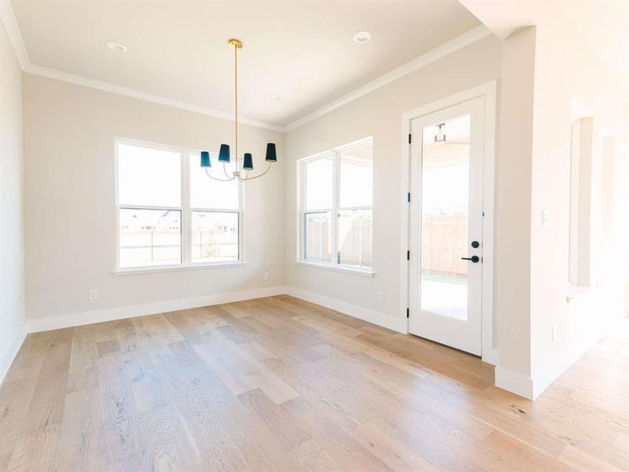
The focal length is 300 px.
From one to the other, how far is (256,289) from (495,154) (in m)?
3.96

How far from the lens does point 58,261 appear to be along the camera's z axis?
357 cm

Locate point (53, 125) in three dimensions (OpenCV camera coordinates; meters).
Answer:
(-3.04, -1.29, 3.54)

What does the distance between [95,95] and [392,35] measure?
11.8 ft

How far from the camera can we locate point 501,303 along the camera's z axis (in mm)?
2273

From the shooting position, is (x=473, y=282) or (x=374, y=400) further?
(x=473, y=282)

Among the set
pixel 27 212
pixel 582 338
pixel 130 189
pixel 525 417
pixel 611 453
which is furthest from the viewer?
pixel 130 189

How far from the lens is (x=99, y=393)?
7.23ft

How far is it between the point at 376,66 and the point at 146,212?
3487 mm

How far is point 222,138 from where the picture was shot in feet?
15.5

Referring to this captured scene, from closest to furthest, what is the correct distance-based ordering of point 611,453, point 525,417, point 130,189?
point 611,453 < point 525,417 < point 130,189

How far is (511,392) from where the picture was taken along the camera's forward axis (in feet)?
7.18

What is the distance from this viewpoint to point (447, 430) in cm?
180

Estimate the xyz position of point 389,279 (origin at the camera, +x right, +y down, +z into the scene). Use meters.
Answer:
(0.89, 0.52, 3.61)

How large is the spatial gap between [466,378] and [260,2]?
11.2 feet

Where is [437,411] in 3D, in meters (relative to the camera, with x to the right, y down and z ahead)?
(0.81, 1.15, 1.99)

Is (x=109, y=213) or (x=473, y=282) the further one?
(x=109, y=213)

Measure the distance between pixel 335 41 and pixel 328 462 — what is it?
3291mm

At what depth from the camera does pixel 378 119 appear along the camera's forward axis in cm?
369

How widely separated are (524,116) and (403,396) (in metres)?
2.14

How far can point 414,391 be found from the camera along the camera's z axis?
2.23m

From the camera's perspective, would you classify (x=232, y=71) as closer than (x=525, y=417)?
No

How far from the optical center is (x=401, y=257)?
3.43m
